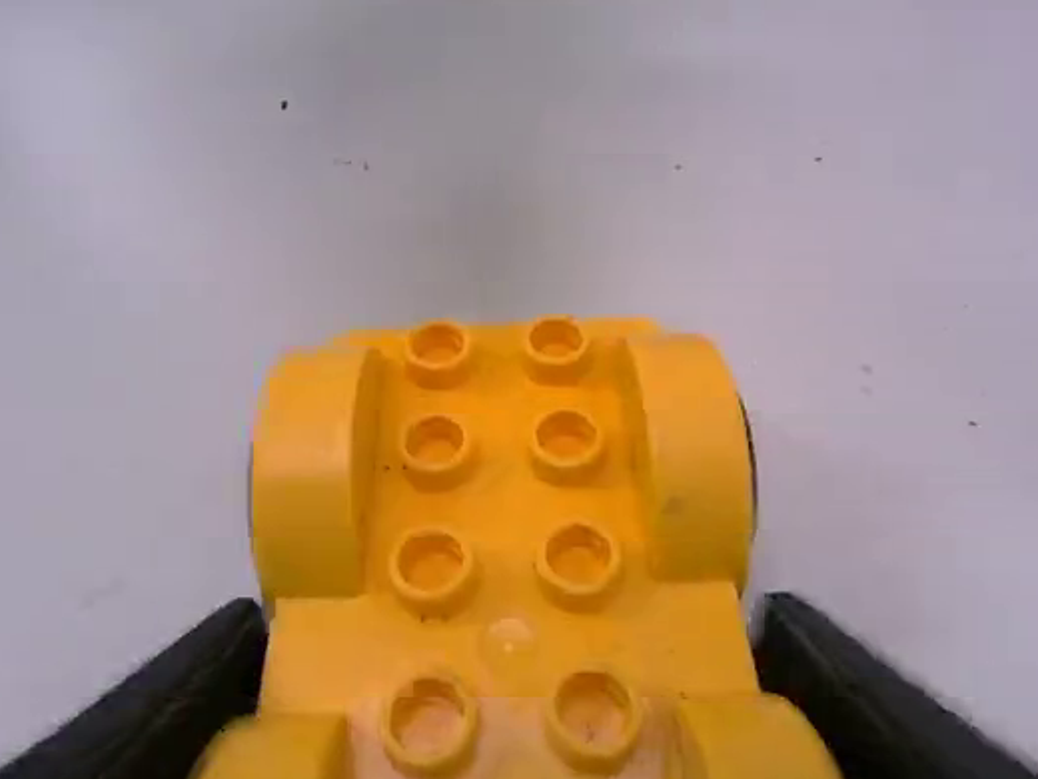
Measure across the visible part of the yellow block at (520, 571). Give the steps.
Actual size ≈ 5.1 cm
Edge pixels: (260, 574), (745, 569)
Size in the image = sqrt((745 - 260)^2 + (574 - 569)^2) = 485 px
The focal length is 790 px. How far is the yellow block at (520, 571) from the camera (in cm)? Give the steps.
Distance from the camera = focal length * actual size / size in the image = 790 * 5.1 / 485 = 8.3 cm
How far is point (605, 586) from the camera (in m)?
0.078
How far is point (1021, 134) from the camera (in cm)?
17.6
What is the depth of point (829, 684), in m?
0.072
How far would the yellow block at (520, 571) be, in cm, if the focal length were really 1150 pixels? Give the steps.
Distance from the camera = focal length * actual size / size in the image = 1150 * 5.1 / 485 = 12.1 cm
